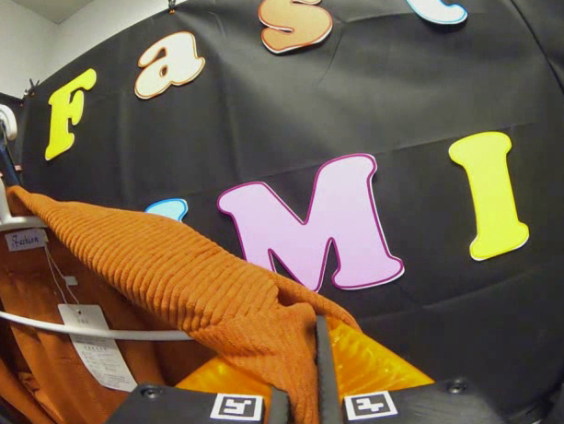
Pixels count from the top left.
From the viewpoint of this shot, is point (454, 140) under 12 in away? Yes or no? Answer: no
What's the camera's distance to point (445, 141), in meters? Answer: 0.509 m
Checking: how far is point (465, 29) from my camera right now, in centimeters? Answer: 48.8 cm
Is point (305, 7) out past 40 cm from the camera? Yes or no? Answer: yes
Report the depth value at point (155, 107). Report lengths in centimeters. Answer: 66.5 cm
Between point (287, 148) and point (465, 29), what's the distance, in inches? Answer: 23.0 in
